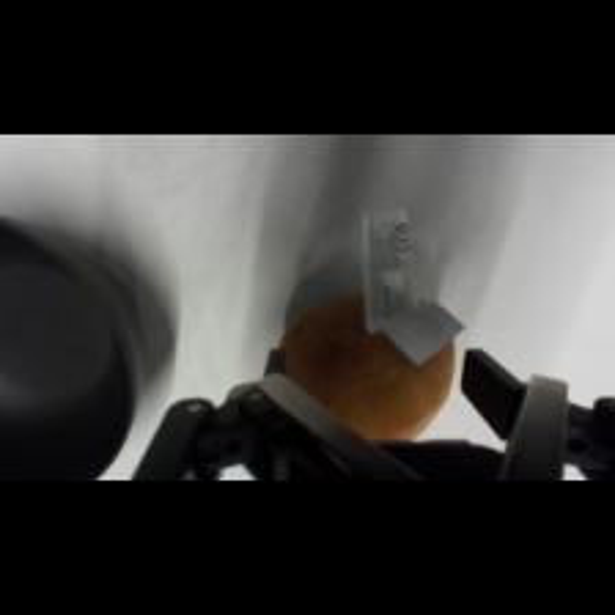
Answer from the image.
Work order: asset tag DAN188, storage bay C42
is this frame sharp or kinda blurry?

It's somewhat blurry, with soft edges and unreadable small print on the tag.

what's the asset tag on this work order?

The asset tag is DAN188.

How much distance separates the camera from the spot at (361, 374)? Tell me briefly.

The camera is 161 mm from the spot at (361, 374).

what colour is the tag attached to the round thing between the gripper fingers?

The tag is white, looking greyish in the shade.

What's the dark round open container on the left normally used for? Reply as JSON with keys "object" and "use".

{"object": "dark round open container", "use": "holding food or other items"}

